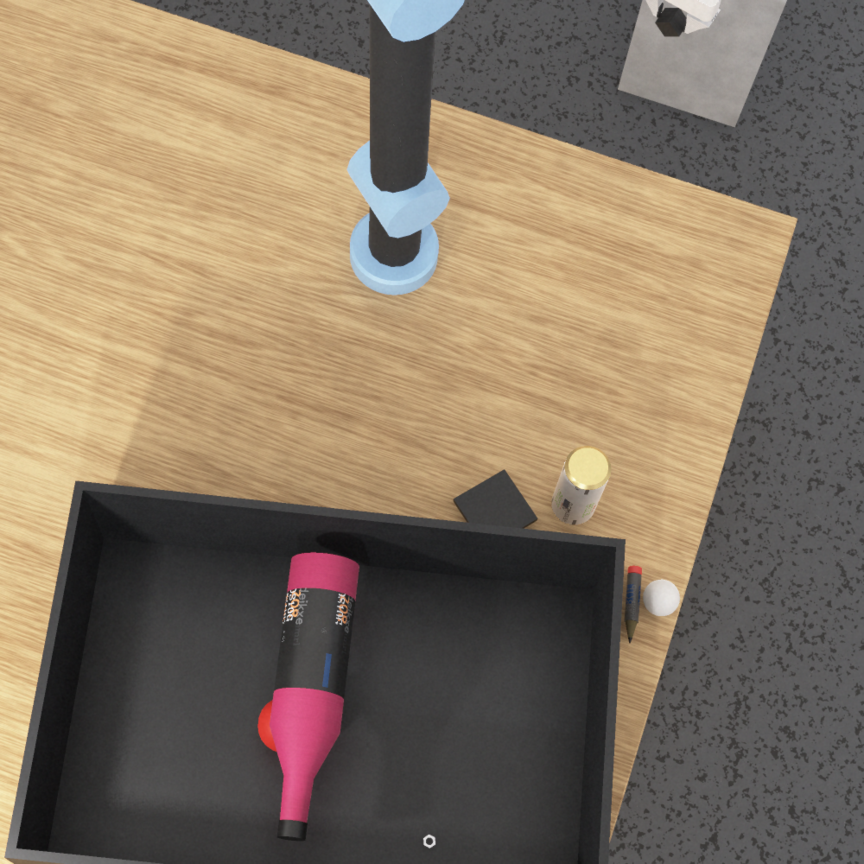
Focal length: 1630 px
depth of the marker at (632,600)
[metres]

1.91

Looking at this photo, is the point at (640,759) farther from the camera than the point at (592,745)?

Yes

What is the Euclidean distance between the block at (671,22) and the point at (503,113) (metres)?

1.03

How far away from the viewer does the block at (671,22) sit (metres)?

1.92

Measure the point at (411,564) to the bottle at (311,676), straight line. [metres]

0.23

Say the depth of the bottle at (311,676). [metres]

1.73

